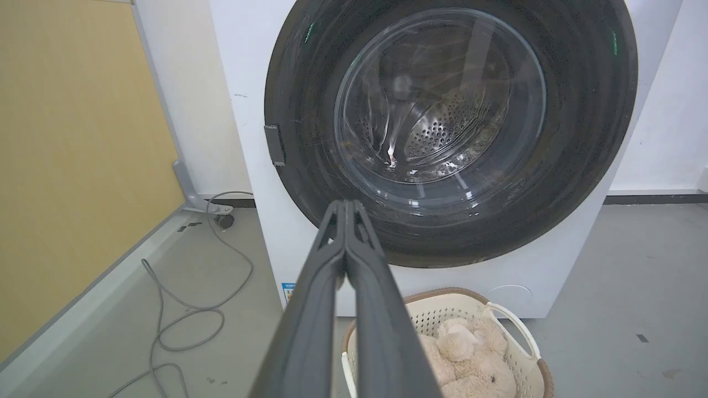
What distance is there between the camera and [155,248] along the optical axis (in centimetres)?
94.7

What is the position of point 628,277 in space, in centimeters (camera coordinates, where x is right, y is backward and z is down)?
(76.6, -70.4, 23.5)

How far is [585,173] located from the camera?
376 millimetres

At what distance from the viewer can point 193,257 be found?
2.938 feet

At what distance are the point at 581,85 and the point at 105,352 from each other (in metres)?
1.064

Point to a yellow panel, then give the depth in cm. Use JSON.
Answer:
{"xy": [72, 155], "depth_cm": 64.2}

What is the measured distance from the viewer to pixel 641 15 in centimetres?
30.8

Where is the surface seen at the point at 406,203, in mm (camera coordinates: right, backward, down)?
(99, -492, 20)

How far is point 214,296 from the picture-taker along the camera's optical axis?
0.746 m

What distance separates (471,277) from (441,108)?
1.113 ft

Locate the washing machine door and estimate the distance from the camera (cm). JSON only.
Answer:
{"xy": [581, 137], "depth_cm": 36.0}

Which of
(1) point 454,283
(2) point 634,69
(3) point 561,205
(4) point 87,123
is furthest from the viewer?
(4) point 87,123

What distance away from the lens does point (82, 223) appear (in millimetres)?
675

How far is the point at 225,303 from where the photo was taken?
723mm

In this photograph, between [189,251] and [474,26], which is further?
[189,251]

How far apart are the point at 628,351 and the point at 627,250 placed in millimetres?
394

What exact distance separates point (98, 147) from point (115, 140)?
5.4 centimetres

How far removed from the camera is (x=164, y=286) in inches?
31.16

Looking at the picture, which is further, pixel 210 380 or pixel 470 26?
pixel 210 380
